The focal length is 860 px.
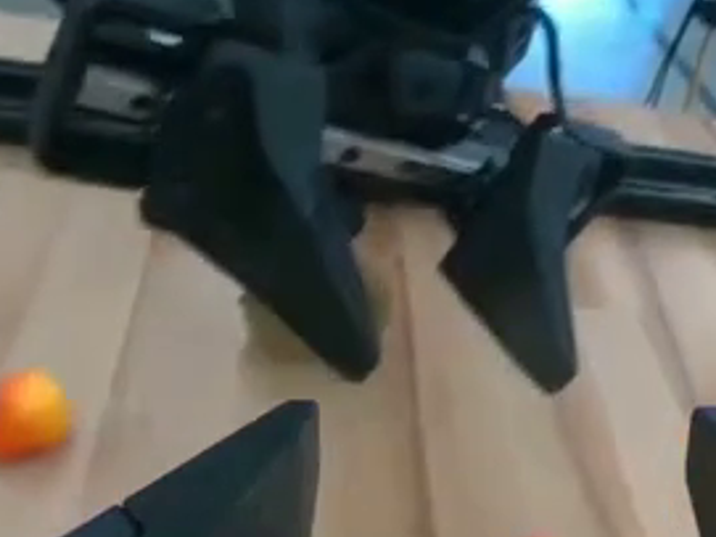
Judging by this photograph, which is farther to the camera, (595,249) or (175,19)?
(595,249)

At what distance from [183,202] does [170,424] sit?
0.172 metres

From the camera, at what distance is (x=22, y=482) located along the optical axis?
34.0 centimetres

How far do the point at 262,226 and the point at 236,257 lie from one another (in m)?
0.013

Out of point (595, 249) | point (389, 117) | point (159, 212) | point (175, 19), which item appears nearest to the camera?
point (175, 19)

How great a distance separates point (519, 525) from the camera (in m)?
0.353

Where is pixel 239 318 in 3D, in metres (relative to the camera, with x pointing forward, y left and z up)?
(0.434, 0.058, -0.025)

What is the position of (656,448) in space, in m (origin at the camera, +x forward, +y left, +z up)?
(0.399, -0.144, -0.087)

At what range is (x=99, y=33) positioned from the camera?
8.17 inches

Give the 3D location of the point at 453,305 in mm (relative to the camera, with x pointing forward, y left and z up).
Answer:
(466, -53, -20)

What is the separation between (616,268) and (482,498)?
21.4cm

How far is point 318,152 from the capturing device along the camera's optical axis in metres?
0.211

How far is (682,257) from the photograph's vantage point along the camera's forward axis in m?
0.542

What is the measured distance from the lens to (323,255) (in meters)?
0.197

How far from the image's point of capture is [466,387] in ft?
1.362

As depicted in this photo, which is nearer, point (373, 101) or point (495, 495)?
point (373, 101)

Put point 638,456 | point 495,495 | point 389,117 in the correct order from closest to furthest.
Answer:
1. point 389,117
2. point 495,495
3. point 638,456

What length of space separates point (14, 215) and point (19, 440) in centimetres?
17.3

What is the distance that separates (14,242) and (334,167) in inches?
10.43

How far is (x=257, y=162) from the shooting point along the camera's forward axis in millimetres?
210

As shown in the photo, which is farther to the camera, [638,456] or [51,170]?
[638,456]

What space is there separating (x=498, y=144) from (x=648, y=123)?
466 millimetres

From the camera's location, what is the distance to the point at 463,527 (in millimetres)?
348
